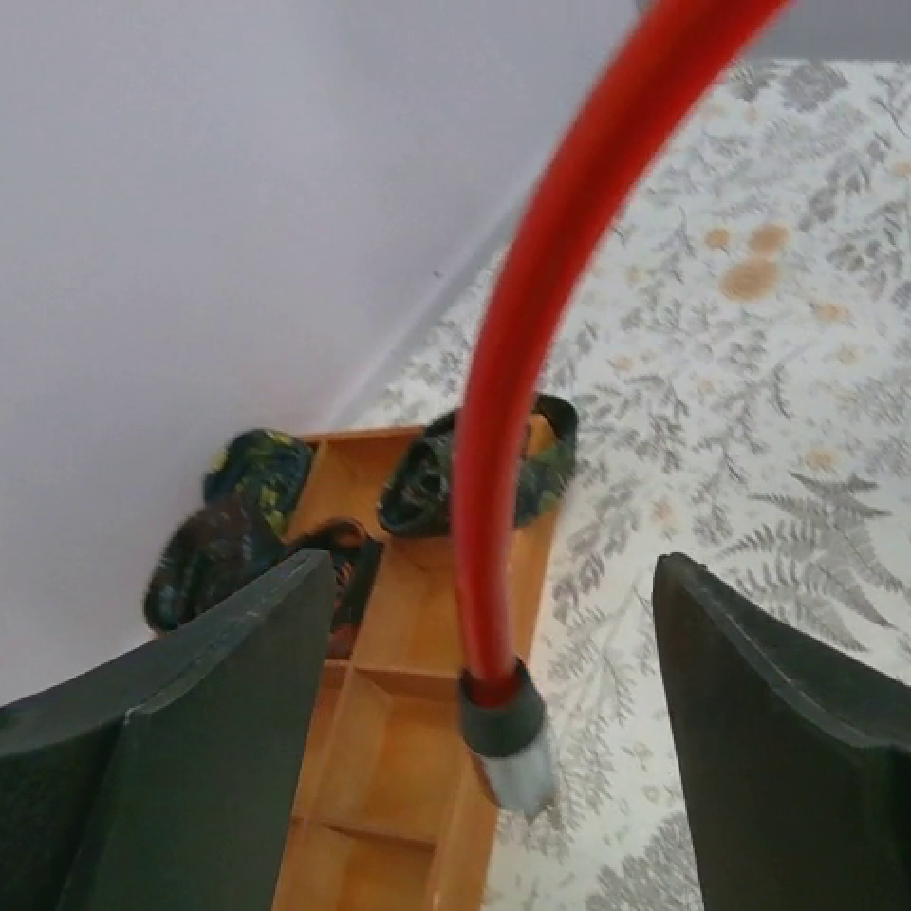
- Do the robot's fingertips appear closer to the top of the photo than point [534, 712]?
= yes
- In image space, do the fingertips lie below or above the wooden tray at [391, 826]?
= above
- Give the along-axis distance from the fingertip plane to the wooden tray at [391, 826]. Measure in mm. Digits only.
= 56
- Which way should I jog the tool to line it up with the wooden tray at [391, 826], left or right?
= left
